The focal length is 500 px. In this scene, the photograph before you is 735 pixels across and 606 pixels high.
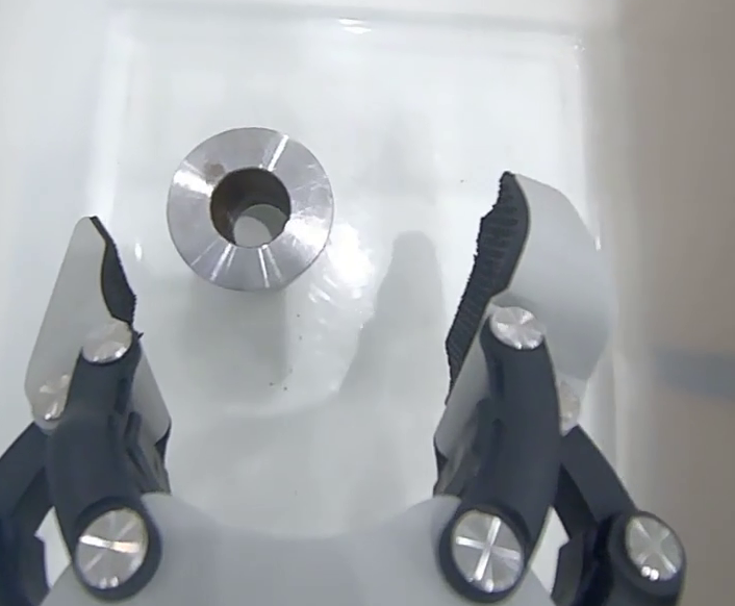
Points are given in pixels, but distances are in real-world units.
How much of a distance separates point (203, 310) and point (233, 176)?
6.1cm

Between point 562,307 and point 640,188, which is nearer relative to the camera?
point 562,307

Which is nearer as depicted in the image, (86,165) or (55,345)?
(55,345)

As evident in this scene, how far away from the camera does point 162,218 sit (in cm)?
15.5

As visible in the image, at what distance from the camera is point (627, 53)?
157mm

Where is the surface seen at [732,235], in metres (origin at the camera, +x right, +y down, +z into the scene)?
(0.090, -0.016, 0.125)

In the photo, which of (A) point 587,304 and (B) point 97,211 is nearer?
(A) point 587,304

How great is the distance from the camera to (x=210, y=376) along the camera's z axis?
159 mm

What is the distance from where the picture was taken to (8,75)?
0.12 meters

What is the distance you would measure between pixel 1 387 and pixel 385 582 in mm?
136

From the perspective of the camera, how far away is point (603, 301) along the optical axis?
0.304 feet

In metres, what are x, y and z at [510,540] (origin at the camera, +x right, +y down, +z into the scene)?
(0.016, 0.027, 0.064)

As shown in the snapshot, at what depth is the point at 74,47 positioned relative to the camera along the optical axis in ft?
0.47

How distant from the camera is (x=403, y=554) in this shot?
0.211 ft

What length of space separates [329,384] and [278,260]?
65 mm

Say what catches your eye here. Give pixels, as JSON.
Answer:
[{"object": "metal bushing", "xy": [248, 220]}]

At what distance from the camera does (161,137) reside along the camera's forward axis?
0.15m

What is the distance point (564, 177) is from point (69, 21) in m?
0.17
